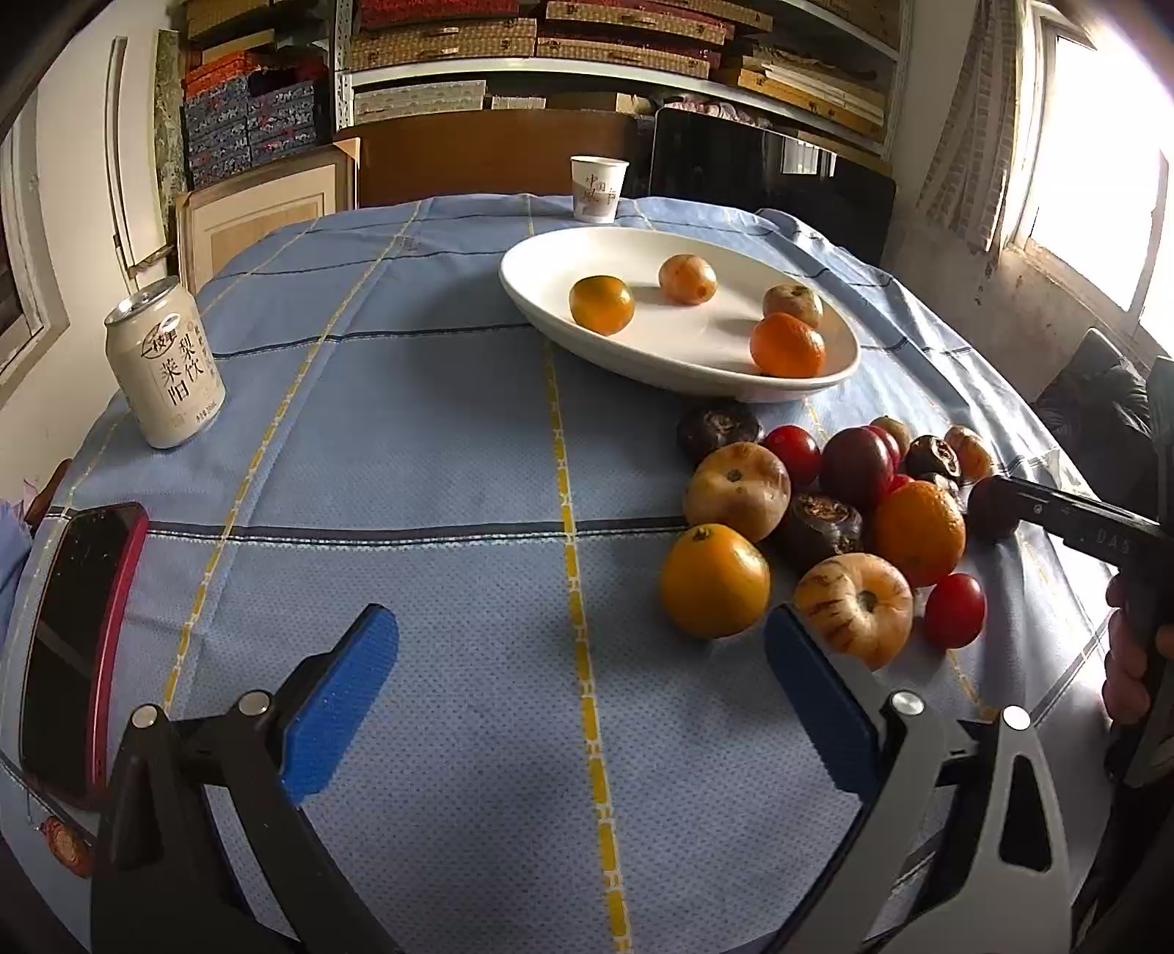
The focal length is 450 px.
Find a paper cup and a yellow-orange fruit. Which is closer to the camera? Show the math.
Paper cup: pixel (599, 190), depth ≈ 46.9 cm
Yellow-orange fruit: pixel (715, 580), depth ≈ 13.2 cm
Compare the depths: 13.2 < 46.9
Closer to the camera: yellow-orange fruit
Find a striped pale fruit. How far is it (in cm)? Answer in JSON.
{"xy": [855, 609], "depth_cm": 12.5}
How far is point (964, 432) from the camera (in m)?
0.218
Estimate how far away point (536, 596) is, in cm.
15.8
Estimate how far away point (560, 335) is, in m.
0.225
